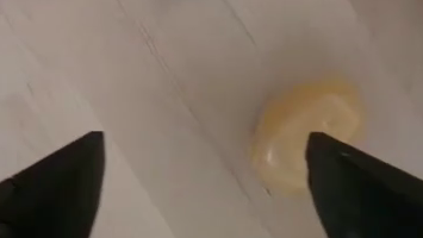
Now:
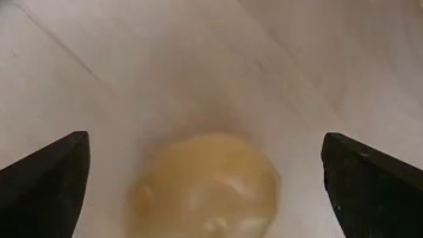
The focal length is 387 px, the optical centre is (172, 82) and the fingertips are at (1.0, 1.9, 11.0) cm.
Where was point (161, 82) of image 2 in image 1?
[292, 51]
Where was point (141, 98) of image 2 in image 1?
[276, 60]
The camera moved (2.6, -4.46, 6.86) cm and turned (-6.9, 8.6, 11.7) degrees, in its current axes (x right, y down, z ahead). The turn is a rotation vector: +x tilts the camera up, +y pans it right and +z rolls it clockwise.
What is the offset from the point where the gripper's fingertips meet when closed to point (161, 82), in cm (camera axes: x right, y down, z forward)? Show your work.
Same point in image 1: (292, 51)
Lens distortion: small
Without the rotation = (292, 51) rotated by (6.9, -8.6, -11.7) degrees = (220, -12)
Shift in y = -12 - 82 = -94 px
Pixels from centre = -12 - 82 = -94 px
Depth = (focal length * move down - pixels from centre * move ahead) / shift = (387 * (-4.46) - (-94) * 6.86) / (-94) = (-1726.02 - (-644.84)) / (-94) = -1081.18 / (-94) = 11.5 cm
Right of the camera = (x - centre x) * depth / focal length = (161 - 172) * 11.5 / 387 = -0.3 cm
Down from the camera = (y - centre y) * depth / focal length = (82 - 82) * 11.5 / 387 = 0.0 cm
From the fingertips = (right, down, depth) - fingertips = (-0.3, 0.0, 11.5) - (1.0, 1.9, 11.0) = (-1.3, -1.9, 0.5) cm
Between the fingers? maybe
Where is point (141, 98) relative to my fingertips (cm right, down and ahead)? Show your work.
Same point in image 1: (276, 60)
Lens distortion: small
Without the rotation = (276, 60) rotated by (6.9, -8.6, -11.7) degrees = (206, -1)
Shift in y = -1 - 98 = -99 px
Pixels from centre = -1 - 82 = -83 px
Depth = (focal length * move down - pixels from centre * move ahead) / shift = (387 * (-4.46) - (-83) * 6.86) / (-99) = (-1726.02 - (-569.38)) / (-99) = -1156.64 / (-99) = 11.7 cm
Right of the camera = (x - centre x) * depth / focal length = (141 - 172) * 11.7 / 387 = -0.9 cm
Down from the camera = (y - centre y) * depth / focal length = (98 - 82) * 11.7 / 387 = 0.5 cm
From the fingertips = (right, down, depth) - fingertips = (-0.9, 0.5, 11.7) - (1.0, 1.9, 11.0) = (-1.9, -1.4, 0.7) cm
Between the fingers? maybe
